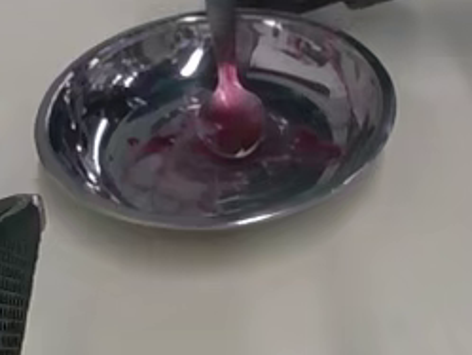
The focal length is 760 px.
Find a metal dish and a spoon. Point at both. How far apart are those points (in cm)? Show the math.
Metal dish: at (118, 143), depth ~ 30.4 cm
Spoon: at (228, 124), depth ~ 30.1 cm
Difference in the image plane ~ 4.5 cm
Depth difference = 30.4 - 30.1 = 0.3 cm
Straight-line distance = sqrt(difference in the image plane**2 + depth difference**2) = sqrt(4.5**2 + 0.3**2) = 4.5 cm
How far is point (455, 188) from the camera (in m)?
0.28
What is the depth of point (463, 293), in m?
0.24
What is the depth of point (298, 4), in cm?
33.9
